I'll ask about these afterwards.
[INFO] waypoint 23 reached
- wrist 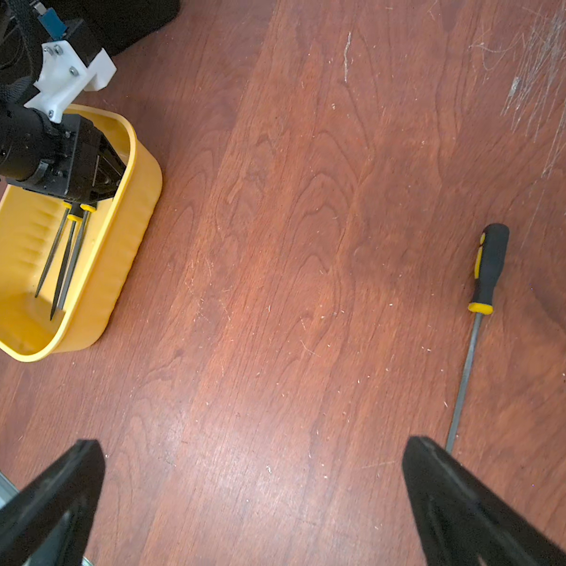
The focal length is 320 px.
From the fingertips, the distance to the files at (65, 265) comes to 375 mm.
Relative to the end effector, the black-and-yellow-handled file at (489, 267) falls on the right.
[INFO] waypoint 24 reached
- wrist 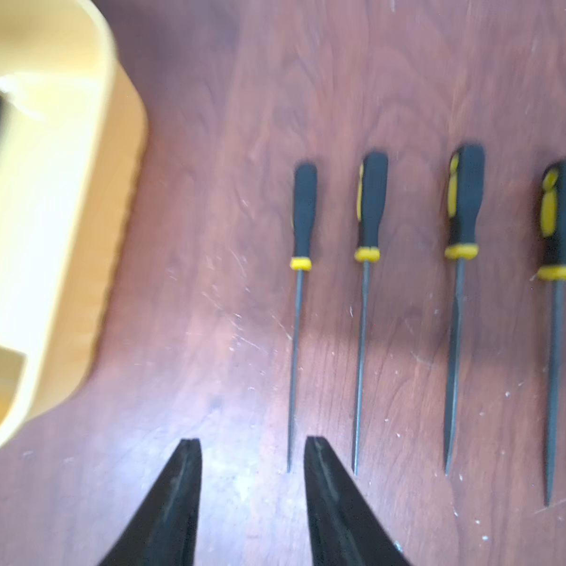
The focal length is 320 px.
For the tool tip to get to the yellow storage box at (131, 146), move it 83 mm to the left, 67 mm up and 157 mm forward.
